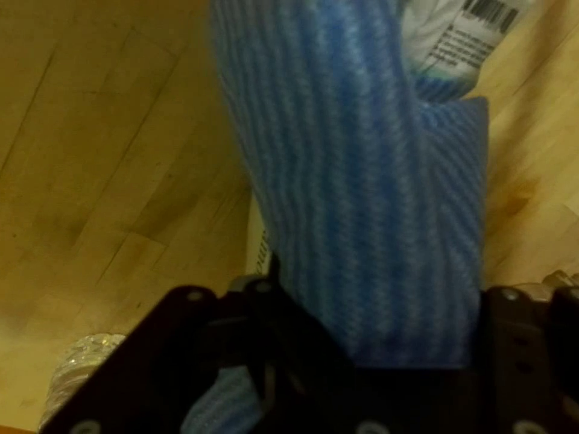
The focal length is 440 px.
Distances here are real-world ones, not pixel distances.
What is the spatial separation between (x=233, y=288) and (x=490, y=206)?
0.222 meters

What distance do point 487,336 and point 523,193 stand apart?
0.223m

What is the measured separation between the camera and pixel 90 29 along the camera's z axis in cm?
18.5

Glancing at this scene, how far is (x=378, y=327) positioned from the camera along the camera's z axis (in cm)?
10.9

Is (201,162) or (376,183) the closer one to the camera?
(376,183)

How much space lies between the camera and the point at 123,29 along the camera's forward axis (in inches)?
7.42

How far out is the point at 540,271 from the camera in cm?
34.0

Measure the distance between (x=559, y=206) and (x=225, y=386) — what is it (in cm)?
27.7

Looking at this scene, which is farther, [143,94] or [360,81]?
[143,94]

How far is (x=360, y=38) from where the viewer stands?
10.5 centimetres

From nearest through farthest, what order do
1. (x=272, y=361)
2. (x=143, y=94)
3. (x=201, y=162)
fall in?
(x=272, y=361), (x=143, y=94), (x=201, y=162)

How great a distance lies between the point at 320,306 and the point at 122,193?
15.7cm

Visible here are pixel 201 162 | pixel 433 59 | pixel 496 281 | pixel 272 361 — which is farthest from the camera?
pixel 496 281

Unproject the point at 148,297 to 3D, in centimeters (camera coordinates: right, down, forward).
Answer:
(-8.9, 5.1, 27.4)

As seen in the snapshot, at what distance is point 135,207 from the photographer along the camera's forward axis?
0.237m

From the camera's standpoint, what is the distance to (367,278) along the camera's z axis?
0.362 ft

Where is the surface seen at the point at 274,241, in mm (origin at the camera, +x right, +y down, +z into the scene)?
(-4, 7, 127)

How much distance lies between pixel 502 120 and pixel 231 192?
0.158 metres

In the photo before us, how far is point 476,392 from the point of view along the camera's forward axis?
3.49 inches

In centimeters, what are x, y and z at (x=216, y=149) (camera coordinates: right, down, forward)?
(-3.8, -3.5, 22.9)

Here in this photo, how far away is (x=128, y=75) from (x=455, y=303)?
0.550 feet

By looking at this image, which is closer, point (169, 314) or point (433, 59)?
point (169, 314)

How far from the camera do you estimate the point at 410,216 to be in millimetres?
109
